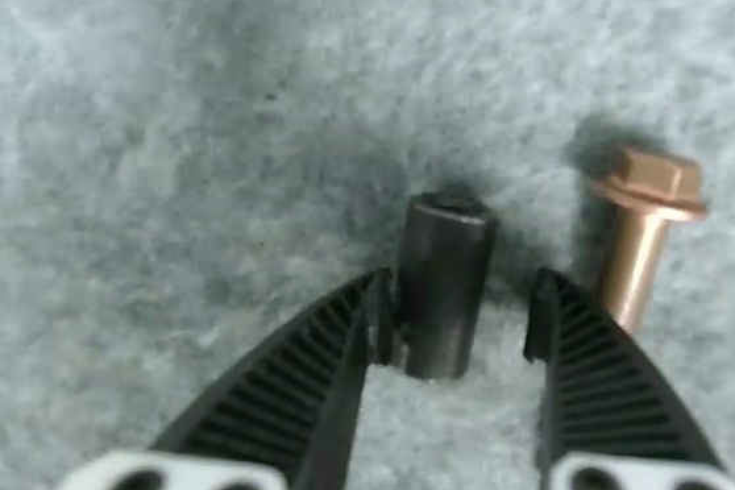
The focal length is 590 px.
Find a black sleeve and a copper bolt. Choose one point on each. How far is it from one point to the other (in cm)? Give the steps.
Black sleeve: pixel (447, 270), depth: about 11.0 cm
Copper bolt: pixel (639, 231), depth: about 10.8 cm
Difference across the image: about 3.6 cm
Depth difference = 11.0 - 10.8 = 0.2 cm
Distance = sqrt(difference across the image^2 + depth difference^2) = sqrt(3.6^2 + 0.2^2) = 3.6 cm
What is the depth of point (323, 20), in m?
0.128
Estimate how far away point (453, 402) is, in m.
0.131
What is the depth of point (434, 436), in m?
0.133
